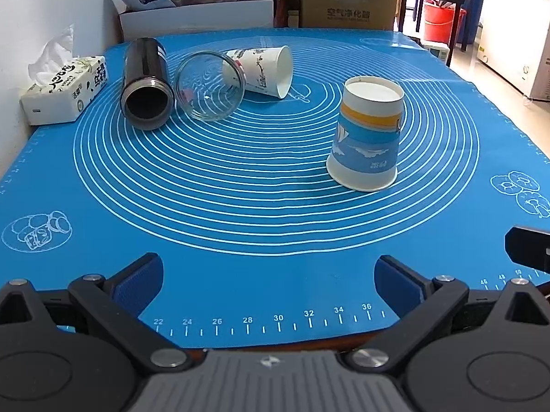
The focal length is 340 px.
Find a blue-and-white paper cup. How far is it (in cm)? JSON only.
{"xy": [366, 133], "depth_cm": 27.4}
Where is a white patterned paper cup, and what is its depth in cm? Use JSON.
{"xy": [264, 70], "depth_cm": 41.0}
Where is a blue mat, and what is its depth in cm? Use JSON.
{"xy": [262, 225], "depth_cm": 27.2}
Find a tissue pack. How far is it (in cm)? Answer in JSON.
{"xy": [65, 88], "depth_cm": 38.5}
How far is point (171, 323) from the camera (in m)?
0.20
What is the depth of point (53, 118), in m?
0.41
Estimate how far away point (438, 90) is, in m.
0.48
